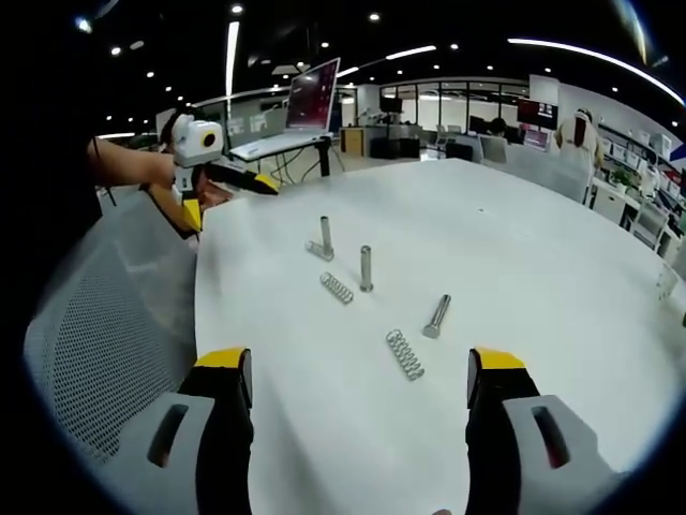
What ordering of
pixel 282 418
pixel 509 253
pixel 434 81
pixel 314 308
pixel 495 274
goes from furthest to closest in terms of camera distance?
pixel 434 81 → pixel 509 253 → pixel 495 274 → pixel 314 308 → pixel 282 418

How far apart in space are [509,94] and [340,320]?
6.156 metres

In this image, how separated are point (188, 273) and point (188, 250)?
0.064 metres

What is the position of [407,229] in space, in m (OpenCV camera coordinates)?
(0.104, -0.045, 0.409)

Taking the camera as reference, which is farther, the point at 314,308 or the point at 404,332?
the point at 314,308

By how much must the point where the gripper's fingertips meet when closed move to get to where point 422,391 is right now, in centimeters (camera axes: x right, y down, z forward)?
(5.8, 5.7, 3.9)

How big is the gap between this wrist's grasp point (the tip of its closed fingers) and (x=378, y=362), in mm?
82

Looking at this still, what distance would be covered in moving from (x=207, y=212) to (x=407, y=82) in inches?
256.39

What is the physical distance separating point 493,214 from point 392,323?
41.2cm

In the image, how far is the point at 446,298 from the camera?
0.797ft

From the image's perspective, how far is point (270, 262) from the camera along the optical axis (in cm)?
33.9

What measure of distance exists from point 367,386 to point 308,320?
0.101m

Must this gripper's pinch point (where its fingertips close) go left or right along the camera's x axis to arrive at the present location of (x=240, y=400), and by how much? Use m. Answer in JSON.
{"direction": "left", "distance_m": 0.048}

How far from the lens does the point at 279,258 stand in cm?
34.8

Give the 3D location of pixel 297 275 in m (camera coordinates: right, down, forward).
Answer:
(-0.075, 0.030, 0.310)

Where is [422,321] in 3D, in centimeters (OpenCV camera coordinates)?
(7.7, 7.3, 23.1)

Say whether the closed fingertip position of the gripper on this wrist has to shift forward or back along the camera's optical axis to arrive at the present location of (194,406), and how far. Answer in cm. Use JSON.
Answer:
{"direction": "back", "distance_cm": 7.3}

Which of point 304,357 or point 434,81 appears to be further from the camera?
point 434,81

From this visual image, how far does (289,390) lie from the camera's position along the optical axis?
170 mm

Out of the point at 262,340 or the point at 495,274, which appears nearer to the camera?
the point at 262,340

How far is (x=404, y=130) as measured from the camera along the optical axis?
15.152 feet

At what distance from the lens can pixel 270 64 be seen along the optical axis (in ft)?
12.164

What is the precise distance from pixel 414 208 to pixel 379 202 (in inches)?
3.37

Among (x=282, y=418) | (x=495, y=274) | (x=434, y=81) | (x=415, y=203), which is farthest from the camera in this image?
(x=434, y=81)

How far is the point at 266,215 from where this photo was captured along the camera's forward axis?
0.506 metres

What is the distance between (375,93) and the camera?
5192 mm

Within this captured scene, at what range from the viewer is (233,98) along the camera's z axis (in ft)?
13.736
